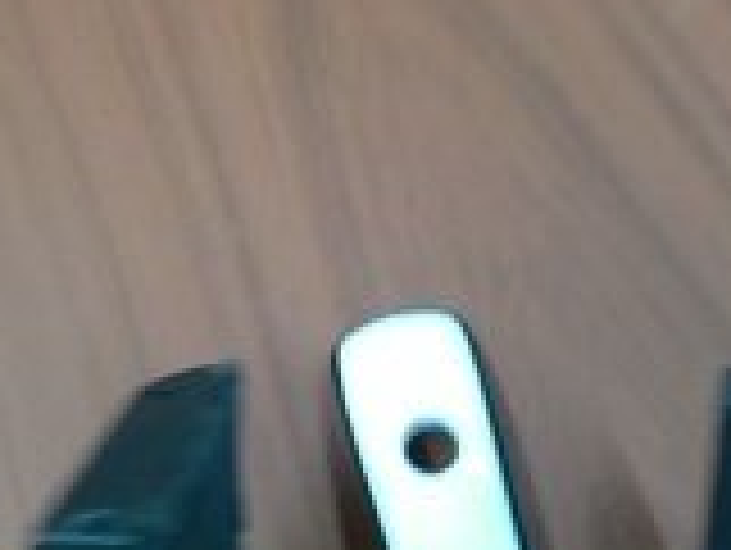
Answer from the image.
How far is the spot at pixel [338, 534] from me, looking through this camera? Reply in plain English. Around 116mm.
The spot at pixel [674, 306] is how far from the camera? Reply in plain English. Estimated at 127mm.
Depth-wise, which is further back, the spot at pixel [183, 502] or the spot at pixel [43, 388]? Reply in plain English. It's the spot at pixel [43, 388].
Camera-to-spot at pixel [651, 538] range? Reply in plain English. It's 115mm away.
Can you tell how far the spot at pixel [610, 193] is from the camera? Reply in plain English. I'd estimate 135mm.
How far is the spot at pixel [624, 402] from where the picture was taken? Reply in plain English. Somewhere near 122mm.
